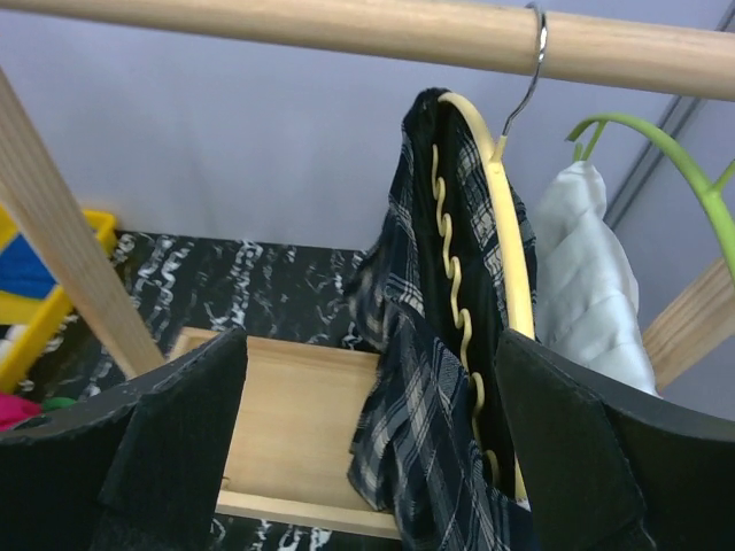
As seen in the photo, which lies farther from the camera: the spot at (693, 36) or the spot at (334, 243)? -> The spot at (334, 243).
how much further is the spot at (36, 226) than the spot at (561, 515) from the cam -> 233 mm.
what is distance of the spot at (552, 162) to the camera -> 710 mm.
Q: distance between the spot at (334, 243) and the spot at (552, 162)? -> 413 mm.
